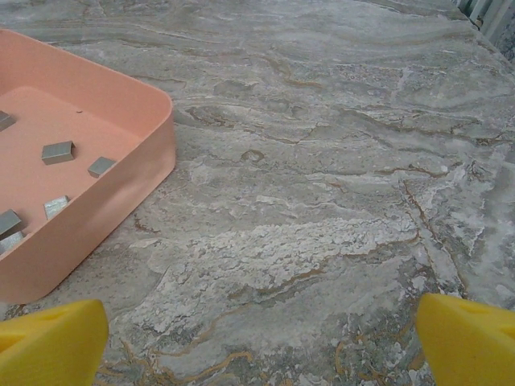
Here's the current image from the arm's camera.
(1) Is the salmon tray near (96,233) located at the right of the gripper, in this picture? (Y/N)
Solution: N.
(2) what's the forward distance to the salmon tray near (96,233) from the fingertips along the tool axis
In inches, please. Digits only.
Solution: 2.5
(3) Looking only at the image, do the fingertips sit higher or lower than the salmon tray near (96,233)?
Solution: Lower.
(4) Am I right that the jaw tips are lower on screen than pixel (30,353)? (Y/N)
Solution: N.
